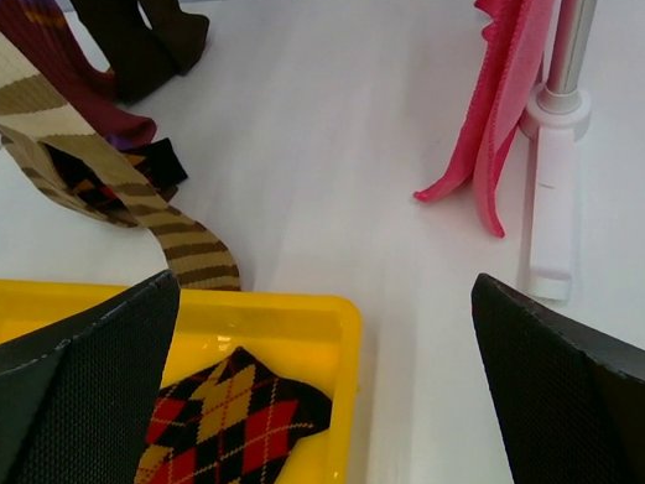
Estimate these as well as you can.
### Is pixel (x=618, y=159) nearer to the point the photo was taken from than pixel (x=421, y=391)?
No

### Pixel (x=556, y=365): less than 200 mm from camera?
Yes

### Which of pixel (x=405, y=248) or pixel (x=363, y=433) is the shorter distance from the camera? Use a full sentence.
When pixel (x=405, y=248) and pixel (x=363, y=433) are compared by distance to the camera, the closer is pixel (x=363, y=433).

